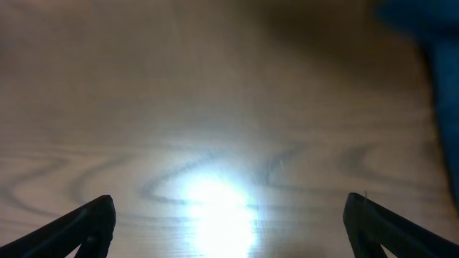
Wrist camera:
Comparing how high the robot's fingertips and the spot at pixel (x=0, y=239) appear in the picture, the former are higher.
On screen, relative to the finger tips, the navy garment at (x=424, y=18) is higher.
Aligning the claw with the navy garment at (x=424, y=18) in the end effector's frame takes 18.5 centimetres right and 7.5 centimetres up.
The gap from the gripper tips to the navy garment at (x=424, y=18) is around 26.3 centimetres.
